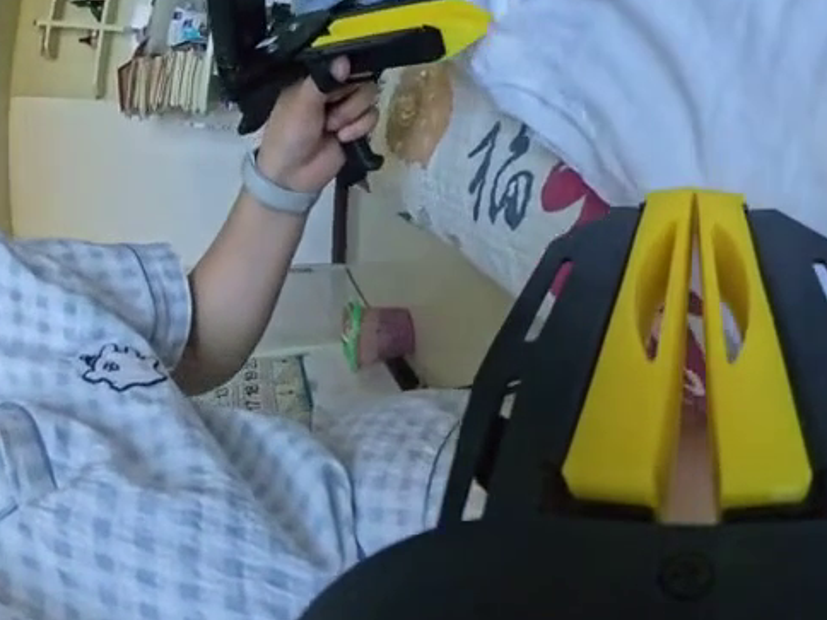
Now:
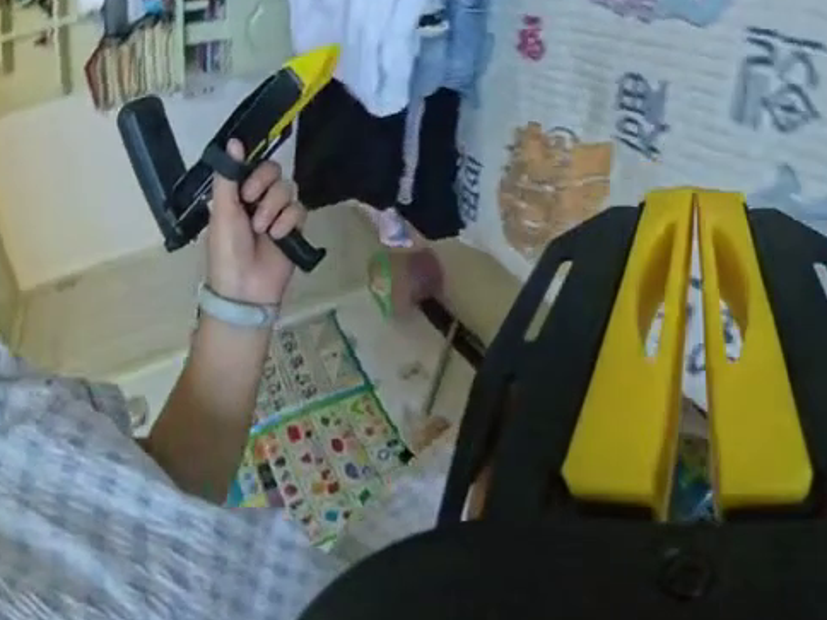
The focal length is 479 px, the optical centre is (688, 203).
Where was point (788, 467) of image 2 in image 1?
on the gripper
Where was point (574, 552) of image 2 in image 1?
on the gripper
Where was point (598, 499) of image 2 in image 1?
on the gripper
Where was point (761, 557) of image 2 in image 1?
on the gripper
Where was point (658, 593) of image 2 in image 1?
on the gripper
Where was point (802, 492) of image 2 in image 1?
on the gripper
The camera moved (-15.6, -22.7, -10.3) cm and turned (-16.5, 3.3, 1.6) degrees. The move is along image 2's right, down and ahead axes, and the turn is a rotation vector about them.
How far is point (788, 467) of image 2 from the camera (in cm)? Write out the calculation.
Same point in image 1: it moves with the camera, so can't triangulate
Estimated depth ≈ 6.0 cm
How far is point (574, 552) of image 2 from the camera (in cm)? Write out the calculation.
Same point in image 1: it moves with the camera, so can't triangulate
Estimated depth ≈ 4.6 cm
